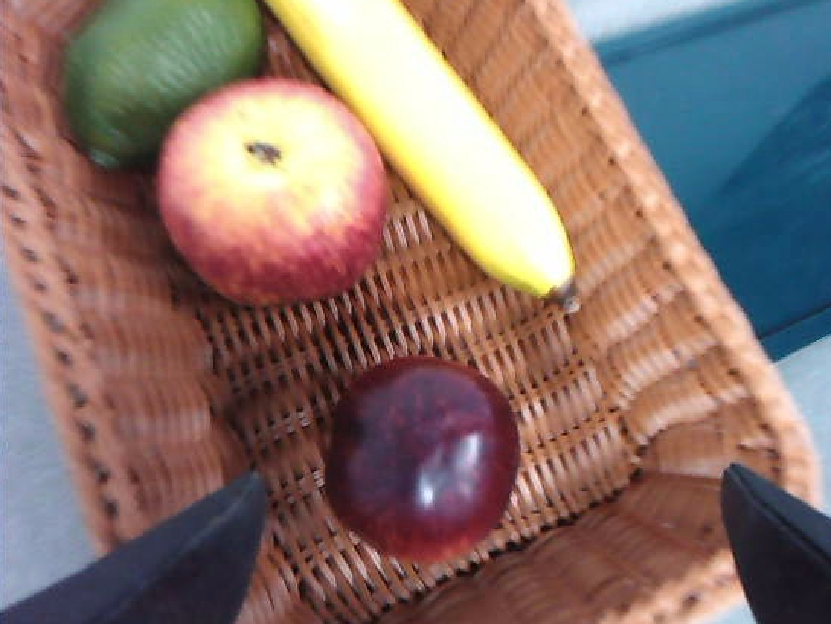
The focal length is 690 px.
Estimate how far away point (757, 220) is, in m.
0.306
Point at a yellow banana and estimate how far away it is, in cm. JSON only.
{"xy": [334, 3], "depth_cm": 23.7}
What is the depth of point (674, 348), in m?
0.237
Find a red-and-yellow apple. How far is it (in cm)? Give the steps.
Pixel: (273, 189)
Edges: (161, 207), (384, 173)
Size in pixels = √((384 - 161)² + (207 - 173)²) = 226 px
True size ≈ 6.6 cm
Depth = focal length · true size / size in pixels = 690 · 6.6 / 226 = 20.2 cm
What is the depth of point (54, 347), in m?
0.195
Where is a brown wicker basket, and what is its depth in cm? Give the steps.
Pixel: (182, 389)
Edges: (29, 320), (744, 320)
Size in pixels = 744 - 29 = 715 px
True size ≈ 21.3 cm
Depth = focal length · true size / size in pixels = 690 · 21.3 / 715 = 20.6 cm
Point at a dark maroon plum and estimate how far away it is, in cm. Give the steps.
Pixel: (421, 461)
Edges: (403, 556), (442, 361)
Size in pixels = √((442 - 403)² + (556 - 361)²) = 199 px
True size ≈ 5.6 cm
Depth = focal length · true size / size in pixels = 690 · 5.6 / 199 = 19.4 cm
